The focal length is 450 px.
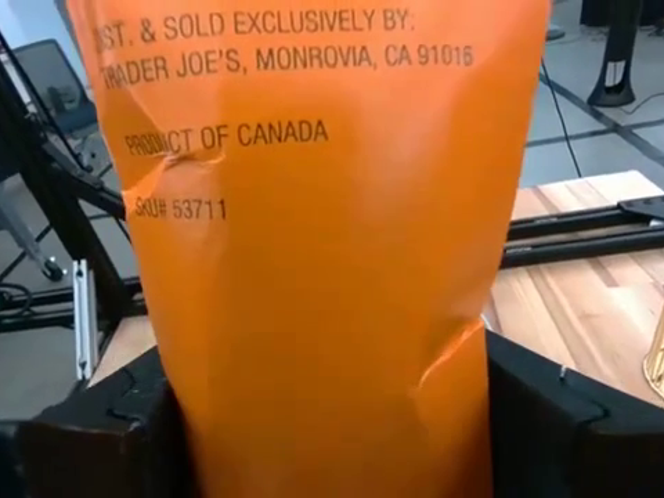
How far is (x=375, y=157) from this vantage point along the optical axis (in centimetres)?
5.7

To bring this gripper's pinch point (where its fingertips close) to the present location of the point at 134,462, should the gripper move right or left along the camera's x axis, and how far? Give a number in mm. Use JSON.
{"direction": "left", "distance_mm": 26}

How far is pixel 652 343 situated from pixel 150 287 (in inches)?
19.85

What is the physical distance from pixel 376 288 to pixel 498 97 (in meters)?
0.03

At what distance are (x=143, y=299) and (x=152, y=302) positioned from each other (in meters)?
0.60

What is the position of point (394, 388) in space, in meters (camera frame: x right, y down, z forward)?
(0.009, 0.020, 0.066)

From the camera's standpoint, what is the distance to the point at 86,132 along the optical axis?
359.2 centimetres

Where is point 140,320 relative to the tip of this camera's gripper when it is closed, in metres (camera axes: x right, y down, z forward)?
(-0.265, 0.080, 0.487)

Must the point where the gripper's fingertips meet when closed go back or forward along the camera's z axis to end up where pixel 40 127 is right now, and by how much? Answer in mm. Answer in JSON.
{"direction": "forward", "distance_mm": 351}

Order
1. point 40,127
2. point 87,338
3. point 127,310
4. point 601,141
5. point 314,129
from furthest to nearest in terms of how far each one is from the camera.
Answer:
point 601,141 > point 127,310 > point 87,338 > point 40,127 > point 314,129

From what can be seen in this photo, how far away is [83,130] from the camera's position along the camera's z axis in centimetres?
357.7

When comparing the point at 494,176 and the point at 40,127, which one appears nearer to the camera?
the point at 494,176

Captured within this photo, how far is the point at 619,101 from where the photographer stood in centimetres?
272.6

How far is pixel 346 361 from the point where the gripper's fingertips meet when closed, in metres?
0.05

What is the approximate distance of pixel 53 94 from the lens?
335.2 cm

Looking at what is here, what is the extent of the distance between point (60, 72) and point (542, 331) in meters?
4.00

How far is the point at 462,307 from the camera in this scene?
0.225 ft

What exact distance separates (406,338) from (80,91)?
4.20 metres

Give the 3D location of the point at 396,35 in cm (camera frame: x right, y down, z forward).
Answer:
(0.8, -2.6, 5.5)

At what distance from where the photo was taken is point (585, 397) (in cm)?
6.7

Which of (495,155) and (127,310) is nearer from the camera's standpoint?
(495,155)

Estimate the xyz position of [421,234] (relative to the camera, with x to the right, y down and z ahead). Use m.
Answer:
(0.012, -0.002, 0.062)

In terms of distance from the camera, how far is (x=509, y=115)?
65 millimetres

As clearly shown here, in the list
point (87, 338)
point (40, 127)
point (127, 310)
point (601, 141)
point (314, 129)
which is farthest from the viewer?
point (601, 141)

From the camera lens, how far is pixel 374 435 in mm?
67

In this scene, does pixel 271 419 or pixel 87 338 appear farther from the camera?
pixel 87 338

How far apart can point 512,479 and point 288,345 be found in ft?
0.15
